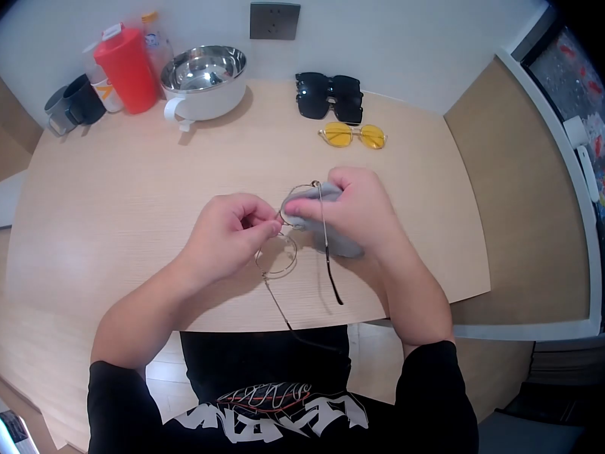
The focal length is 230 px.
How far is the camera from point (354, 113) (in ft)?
1.468

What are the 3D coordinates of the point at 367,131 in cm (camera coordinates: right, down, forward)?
(13.1, -18.9, 42.3)

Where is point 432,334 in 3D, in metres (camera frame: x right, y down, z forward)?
(0.194, 0.150, 0.274)

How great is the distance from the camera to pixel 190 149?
359 mm

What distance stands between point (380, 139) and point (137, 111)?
0.510 meters

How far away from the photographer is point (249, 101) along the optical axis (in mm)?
408

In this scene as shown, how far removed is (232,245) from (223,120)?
29.0cm

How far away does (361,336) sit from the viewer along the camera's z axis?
1.107m

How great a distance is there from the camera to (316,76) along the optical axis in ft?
1.395

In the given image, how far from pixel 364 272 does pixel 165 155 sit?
39.0cm

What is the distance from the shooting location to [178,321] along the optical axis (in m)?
0.248

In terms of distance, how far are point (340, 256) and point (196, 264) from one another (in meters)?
0.218

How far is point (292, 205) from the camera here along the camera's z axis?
0.842 feet

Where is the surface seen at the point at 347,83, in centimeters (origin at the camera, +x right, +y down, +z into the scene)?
(10.8, -32.4, 44.9)

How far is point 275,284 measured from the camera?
12.80 inches

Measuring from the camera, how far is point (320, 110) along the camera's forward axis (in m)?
0.428
